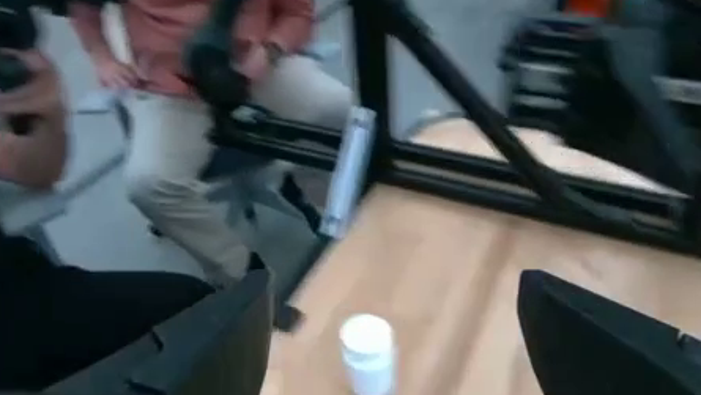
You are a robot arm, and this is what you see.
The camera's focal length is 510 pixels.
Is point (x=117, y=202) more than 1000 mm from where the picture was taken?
yes

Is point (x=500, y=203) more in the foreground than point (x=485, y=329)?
no

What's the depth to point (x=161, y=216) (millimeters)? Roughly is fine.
1287 mm

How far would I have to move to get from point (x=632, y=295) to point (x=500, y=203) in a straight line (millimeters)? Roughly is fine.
165 mm

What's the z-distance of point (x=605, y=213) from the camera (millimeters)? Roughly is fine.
540 mm

